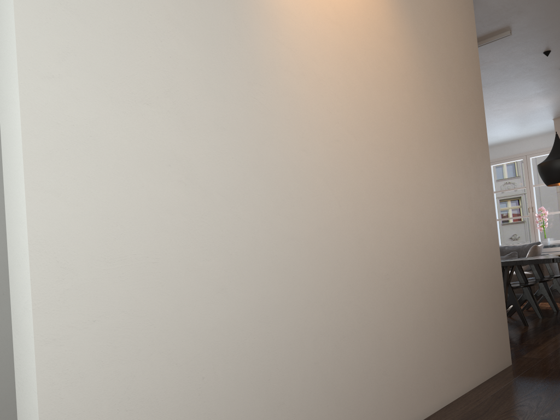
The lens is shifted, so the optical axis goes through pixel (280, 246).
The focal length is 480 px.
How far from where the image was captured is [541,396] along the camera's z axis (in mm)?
2564

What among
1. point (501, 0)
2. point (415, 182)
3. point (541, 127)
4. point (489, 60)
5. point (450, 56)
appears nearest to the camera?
point (415, 182)

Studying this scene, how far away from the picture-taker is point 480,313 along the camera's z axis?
302cm

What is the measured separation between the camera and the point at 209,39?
5.15 feet

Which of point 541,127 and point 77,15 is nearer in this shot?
point 77,15

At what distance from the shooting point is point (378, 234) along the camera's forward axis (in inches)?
87.3

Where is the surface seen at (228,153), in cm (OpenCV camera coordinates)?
(-17, -30, 158)

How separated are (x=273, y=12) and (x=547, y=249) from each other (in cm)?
804

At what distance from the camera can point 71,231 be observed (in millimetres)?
1176

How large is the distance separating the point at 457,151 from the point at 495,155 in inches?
274

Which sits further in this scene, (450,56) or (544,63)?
(544,63)

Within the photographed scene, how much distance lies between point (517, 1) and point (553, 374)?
2.95 meters

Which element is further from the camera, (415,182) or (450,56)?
(450,56)

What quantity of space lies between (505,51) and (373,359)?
13.6 ft

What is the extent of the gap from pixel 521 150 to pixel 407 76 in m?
7.35

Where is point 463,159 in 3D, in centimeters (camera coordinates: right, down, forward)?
(116, -54, 305)

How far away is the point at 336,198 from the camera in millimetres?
2002

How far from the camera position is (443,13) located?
9.98 ft

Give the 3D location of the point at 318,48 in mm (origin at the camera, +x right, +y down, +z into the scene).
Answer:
(158, -821, 2007)

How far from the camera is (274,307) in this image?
167cm

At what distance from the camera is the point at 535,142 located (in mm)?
8699

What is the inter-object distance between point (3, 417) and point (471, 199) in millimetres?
2775

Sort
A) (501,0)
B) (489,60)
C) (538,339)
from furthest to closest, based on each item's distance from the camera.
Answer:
(489,60) > (538,339) > (501,0)
